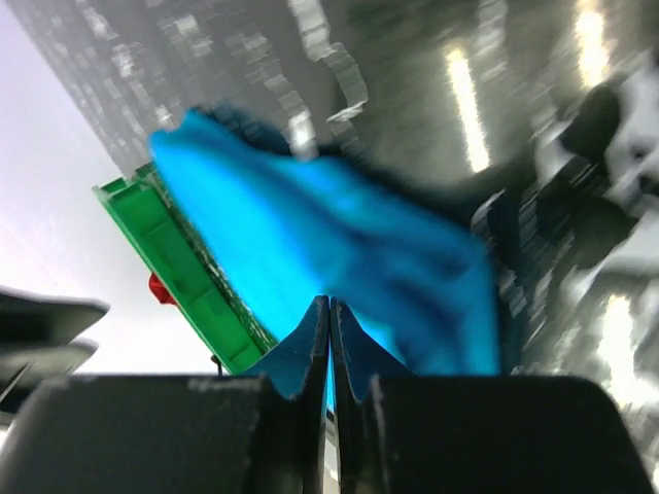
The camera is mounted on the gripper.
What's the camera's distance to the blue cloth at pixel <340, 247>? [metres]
0.156 m
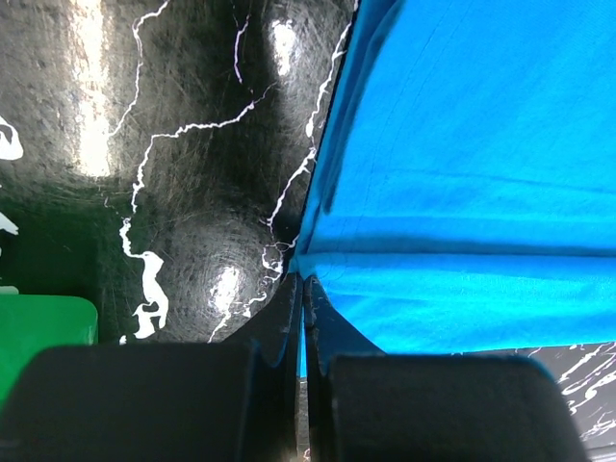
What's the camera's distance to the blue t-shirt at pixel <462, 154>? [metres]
0.139 m
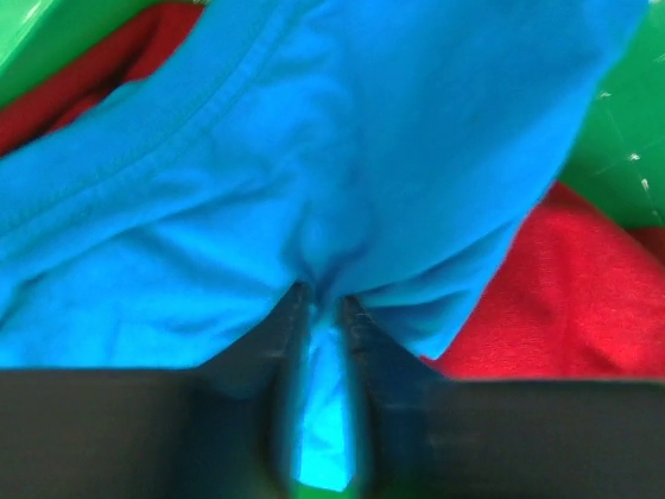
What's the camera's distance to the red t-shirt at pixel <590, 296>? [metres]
0.156 m
